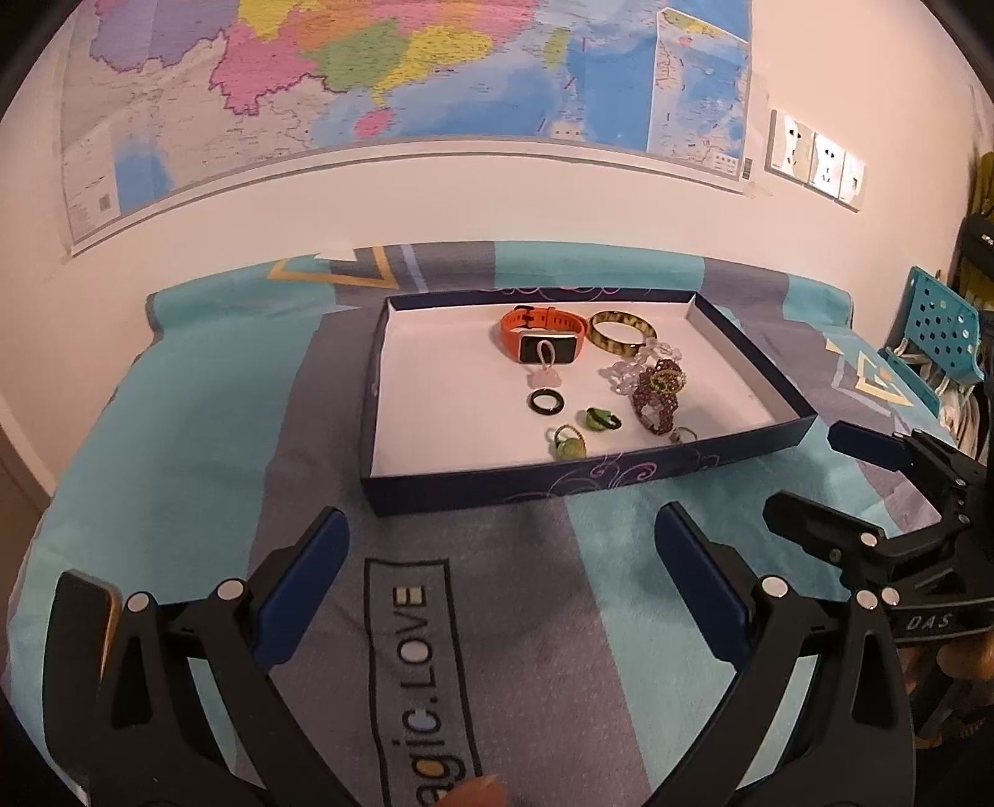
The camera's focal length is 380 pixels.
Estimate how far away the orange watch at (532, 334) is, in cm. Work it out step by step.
True span ≈ 6.2 cm
Endpoints: (500, 334), (584, 335)
Span in the image = √((584 - 500)² + (335 - 334)²) = 84 px
Depth = focal length · true span / span in the image = 380 · 6.2 / 84 = 28.0 cm
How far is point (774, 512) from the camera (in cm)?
11.7
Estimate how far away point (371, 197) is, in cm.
32.5
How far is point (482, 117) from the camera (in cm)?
28.9
